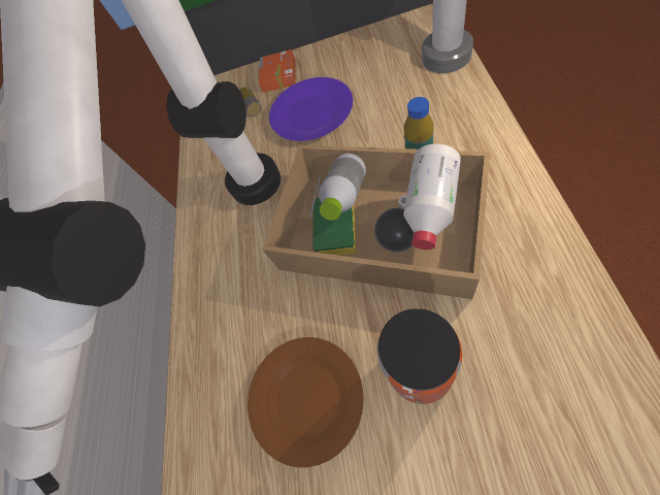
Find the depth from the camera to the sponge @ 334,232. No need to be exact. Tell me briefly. Approximately 572 mm.
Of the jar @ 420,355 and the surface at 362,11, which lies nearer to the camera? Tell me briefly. the jar @ 420,355
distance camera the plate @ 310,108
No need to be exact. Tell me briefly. The camera is 754 mm from the plate @ 310,108.
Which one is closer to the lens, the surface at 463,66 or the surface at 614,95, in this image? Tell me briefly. The surface at 463,66 is closest.
